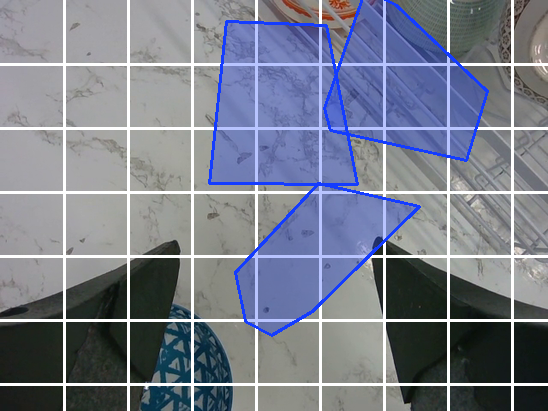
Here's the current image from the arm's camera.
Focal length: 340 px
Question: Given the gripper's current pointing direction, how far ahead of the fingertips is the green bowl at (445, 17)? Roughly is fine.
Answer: Approximately 24 centimeters.

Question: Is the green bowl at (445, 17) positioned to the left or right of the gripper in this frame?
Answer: Right.

